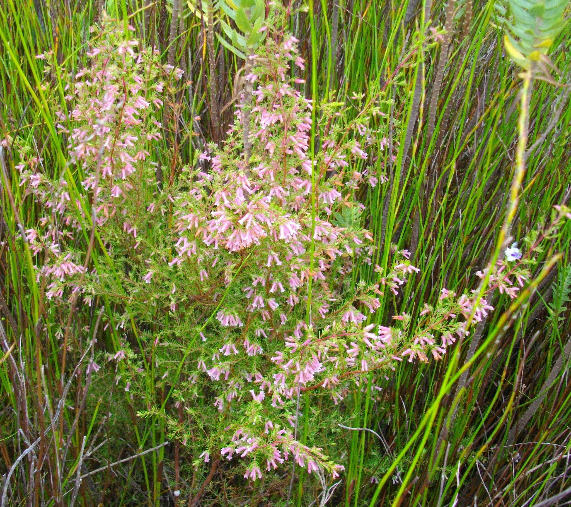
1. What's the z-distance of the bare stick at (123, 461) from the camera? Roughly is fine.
Approx. 0.76 meters.
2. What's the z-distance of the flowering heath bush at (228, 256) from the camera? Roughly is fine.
Approx. 0.67 meters.
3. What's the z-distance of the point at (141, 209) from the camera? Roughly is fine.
Approx. 0.73 meters.
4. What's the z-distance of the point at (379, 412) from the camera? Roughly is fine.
Approx. 0.83 meters.
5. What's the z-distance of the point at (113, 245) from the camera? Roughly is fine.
Approx. 0.76 meters.
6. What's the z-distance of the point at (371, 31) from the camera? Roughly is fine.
Approx. 0.90 meters.
